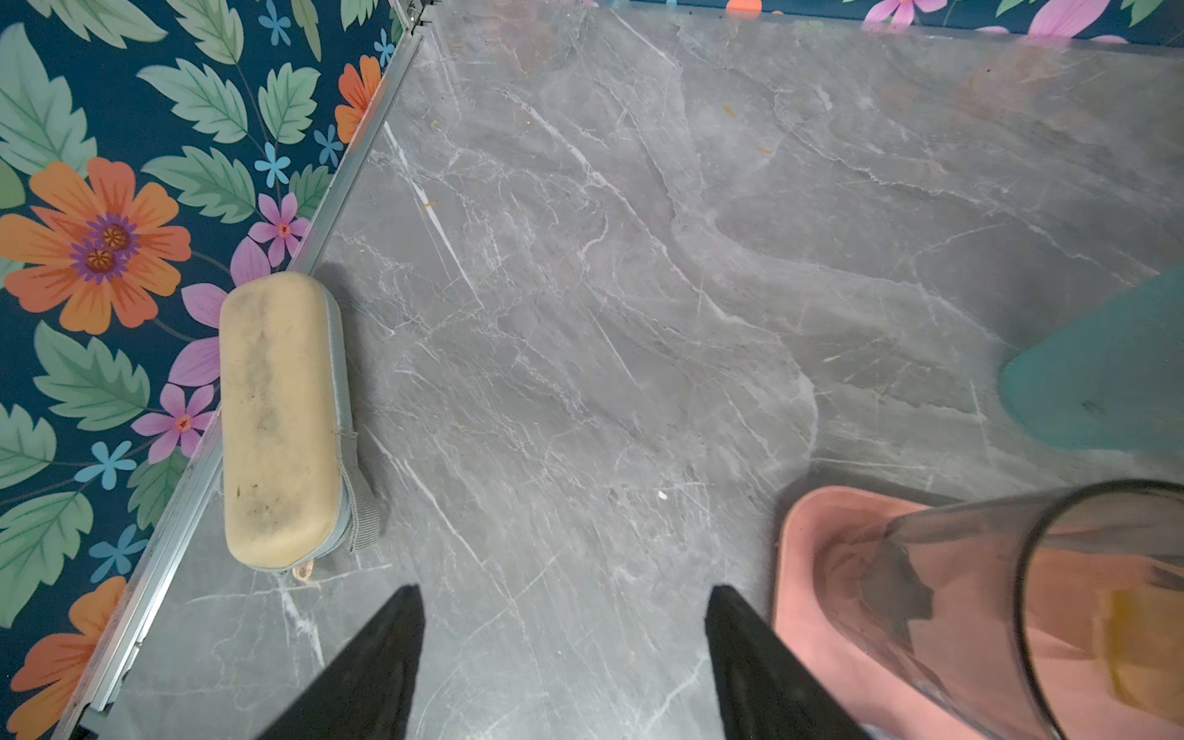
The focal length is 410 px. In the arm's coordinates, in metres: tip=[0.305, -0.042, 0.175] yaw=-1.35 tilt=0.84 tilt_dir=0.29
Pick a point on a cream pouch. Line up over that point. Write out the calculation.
Cream pouch: pixel (298, 489)
Going straight down, the gripper lands at: (587, 572)
Gap right in the image: about -0.161 m
Gap up in the image: about 0.043 m
Image right, in the arm's axes = (cos(yaw), sin(yaw)) = (cos(-1.35), sin(-1.35)) = (0.219, -0.976)
Image up, in the arm's axes = (-sin(yaw), cos(yaw)) = (0.976, 0.219)
Move = gap right * image right + gap up * image up = -0.161 * (0.219, -0.976) + 0.043 * (0.976, 0.219) = (0.007, 0.167) m
New position = tip + move = (0.305, -0.042) + (0.007, 0.167) = (0.312, 0.125) m
Distance to move = sqrt(0.007^2 + 0.167^2) = 0.167 m
Lined up already (within 0.02 m)? 0.167 >= 0.02, so no
